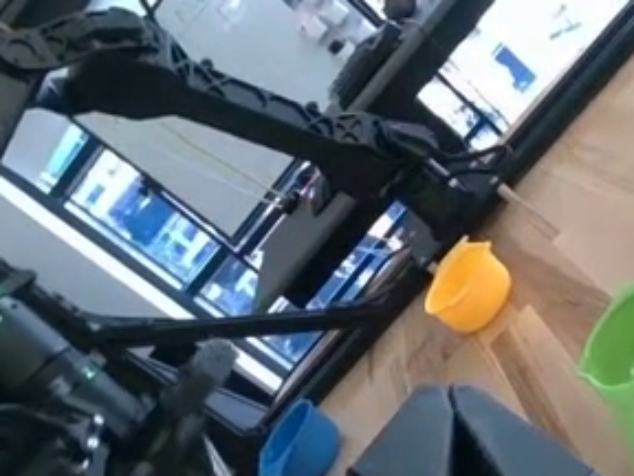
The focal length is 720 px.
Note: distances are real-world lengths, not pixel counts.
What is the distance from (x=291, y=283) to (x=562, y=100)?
0.56 m

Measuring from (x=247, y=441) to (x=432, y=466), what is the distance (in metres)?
0.78

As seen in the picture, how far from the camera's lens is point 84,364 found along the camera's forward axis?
1.446ft

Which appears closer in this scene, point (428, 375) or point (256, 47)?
point (428, 375)

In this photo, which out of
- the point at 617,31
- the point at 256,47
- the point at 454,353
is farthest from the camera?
the point at 256,47

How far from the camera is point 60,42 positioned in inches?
22.36

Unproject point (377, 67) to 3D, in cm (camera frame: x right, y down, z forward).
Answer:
(10.4, -28.2, 121.5)

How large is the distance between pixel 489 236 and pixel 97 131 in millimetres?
2652

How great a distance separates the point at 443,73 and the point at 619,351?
2.903ft

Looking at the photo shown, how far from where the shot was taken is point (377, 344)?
2.517ft

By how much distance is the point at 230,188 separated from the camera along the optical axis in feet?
10.19

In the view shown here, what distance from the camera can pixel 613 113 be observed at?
641 mm

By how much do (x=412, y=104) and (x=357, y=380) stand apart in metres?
0.58

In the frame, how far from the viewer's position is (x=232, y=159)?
3.07m

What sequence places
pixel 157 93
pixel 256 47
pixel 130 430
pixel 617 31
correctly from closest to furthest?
pixel 130 430 → pixel 157 93 → pixel 617 31 → pixel 256 47

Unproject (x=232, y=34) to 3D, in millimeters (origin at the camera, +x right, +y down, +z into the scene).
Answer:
(-340, -840, 3102)

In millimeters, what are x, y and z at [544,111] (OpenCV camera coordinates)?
(244, -135, 757)

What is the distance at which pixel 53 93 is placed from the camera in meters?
0.60

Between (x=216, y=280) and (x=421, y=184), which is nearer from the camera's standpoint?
(x=421, y=184)

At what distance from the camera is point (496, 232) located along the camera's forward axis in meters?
0.69

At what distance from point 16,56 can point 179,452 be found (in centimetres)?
30.8

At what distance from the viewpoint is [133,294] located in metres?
3.43

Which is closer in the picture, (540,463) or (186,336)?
(540,463)
